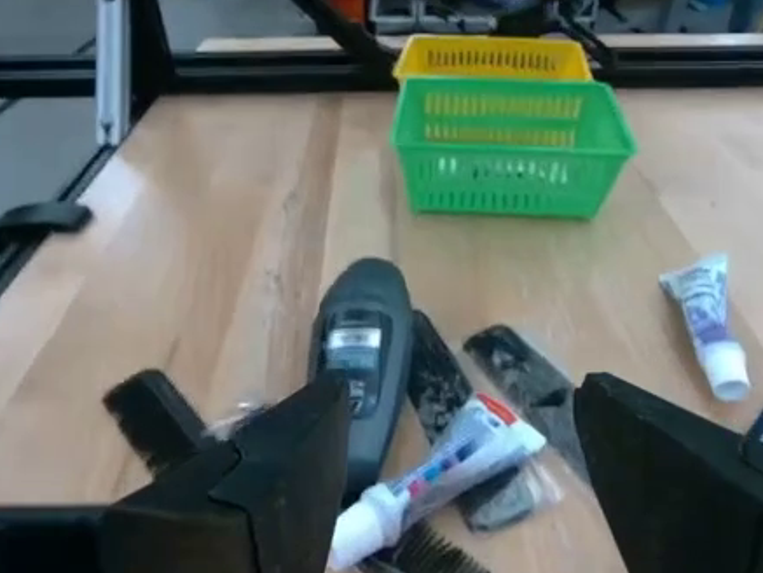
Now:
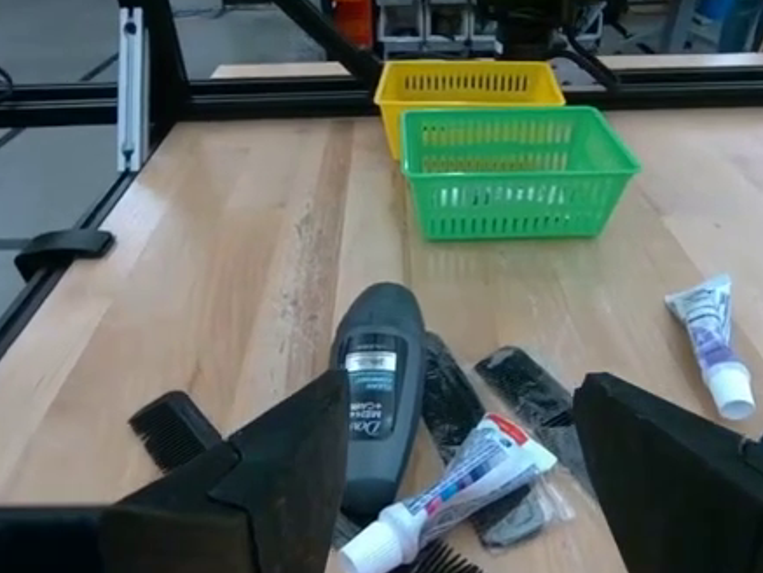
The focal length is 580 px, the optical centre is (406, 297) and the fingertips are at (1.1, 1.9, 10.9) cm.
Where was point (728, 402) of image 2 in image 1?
[723, 382]
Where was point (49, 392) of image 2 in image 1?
[19, 369]
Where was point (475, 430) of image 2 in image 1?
[462, 410]
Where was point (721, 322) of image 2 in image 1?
[717, 301]
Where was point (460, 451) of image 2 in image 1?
[446, 431]
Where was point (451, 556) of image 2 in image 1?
[435, 539]
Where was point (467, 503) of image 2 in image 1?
[453, 484]
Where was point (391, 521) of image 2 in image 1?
[374, 503]
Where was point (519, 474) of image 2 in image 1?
[507, 455]
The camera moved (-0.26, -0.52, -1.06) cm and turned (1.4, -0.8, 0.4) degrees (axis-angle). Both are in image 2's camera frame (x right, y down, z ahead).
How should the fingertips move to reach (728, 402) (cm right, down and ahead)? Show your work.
In image 1: (723, 382)
Lens distortion: small
With the camera's turn undone = (723, 382) rotated by (-1.4, 0.8, -0.4) degrees = (735, 395)
Disparity in x = 735 - 728 = 7 px, too small to triangulate
Depth ≈ 26.3 cm
Right of the camera ≈ 14.8 cm
Down from the camera ≈ 4.8 cm
From the fingertips = (right, down, depth) - fingertips = (14.8, 4.8, 26.3) - (1.1, 1.9, 10.9) = (13.7, 2.9, 15.4) cm
Between the fingers? no
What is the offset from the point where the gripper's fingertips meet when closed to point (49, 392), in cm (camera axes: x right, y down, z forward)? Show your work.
In image 1: (19, 369)
Lens distortion: small
With the camera's turn undone = (19, 369) rotated by (-1.4, 0.8, -0.4) degrees = (30, 385)
Disparity in x = 30 - 49 = -19 px
Pixels from centre = 30 - 406 = -376 px
Depth = (focal length * move right - pixels from centre * move ahead) / disparity = (580 * (-0.26) - (-376) * (-1.06)) / (-19) = (-150.8 - 398.56) / (-19) = -549.36 / (-19) = 28.9 cm
Right of the camera ≈ -18.0 cm
Down from the camera ≈ 4.8 cm
From the fingertips = (right, down, depth) - fingertips = (-18.0, 4.8, 28.9) - (1.1, 1.9, 10.9) = (-19.1, 2.9, 18.0) cm
Between the fingers? no
